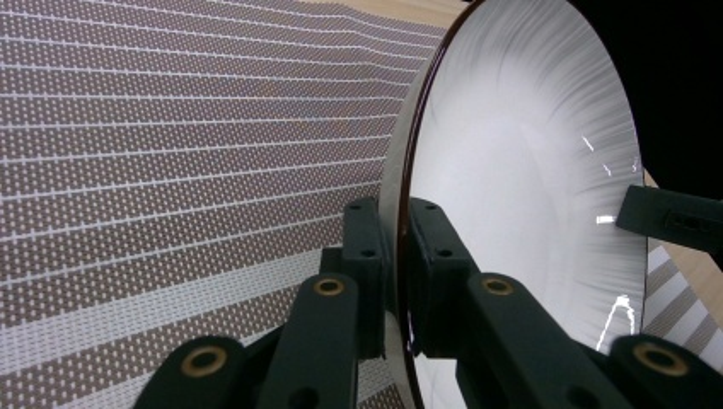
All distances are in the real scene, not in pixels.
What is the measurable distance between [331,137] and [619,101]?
0.471 ft

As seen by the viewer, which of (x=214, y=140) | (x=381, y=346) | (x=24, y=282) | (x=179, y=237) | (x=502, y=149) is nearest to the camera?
(x=381, y=346)

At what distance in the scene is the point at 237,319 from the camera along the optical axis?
0.123 m

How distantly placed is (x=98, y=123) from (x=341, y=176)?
97mm

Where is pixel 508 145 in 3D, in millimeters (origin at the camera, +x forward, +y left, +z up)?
(180, -72, 29)

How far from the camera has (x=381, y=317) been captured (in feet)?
0.257

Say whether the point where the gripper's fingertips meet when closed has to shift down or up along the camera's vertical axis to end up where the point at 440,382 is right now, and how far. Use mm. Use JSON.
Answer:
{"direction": "down", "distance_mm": 47}

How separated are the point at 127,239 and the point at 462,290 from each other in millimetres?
106

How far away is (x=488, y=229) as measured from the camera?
0.172m

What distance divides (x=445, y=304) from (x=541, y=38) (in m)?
0.138

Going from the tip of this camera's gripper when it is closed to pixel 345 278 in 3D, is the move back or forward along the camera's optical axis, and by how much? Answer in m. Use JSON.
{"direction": "back", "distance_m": 0.040}

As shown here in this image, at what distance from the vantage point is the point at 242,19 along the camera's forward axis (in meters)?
0.195

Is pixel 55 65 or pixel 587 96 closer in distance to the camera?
pixel 55 65

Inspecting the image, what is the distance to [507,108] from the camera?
17.5 cm

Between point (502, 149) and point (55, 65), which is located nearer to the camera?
point (55, 65)

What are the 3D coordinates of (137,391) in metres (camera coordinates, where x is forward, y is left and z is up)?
(0.102, 0.063, -0.052)

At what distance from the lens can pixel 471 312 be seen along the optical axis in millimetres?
66

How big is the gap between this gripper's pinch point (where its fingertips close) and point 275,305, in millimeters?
52

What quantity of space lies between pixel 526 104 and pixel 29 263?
201 millimetres

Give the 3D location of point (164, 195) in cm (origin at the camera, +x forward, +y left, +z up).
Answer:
(13.1, 7.0, 0.3)

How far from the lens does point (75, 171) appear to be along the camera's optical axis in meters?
0.121

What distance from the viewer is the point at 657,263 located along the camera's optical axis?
284 millimetres

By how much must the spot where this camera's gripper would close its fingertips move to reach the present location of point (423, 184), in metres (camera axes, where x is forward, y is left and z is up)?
(0.038, -0.016, 0.016)

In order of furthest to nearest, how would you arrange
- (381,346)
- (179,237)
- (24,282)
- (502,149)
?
(502,149) > (179,237) > (24,282) > (381,346)

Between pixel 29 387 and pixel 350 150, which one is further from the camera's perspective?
pixel 350 150

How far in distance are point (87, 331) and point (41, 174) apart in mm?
53

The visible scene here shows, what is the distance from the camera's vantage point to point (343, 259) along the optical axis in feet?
0.253
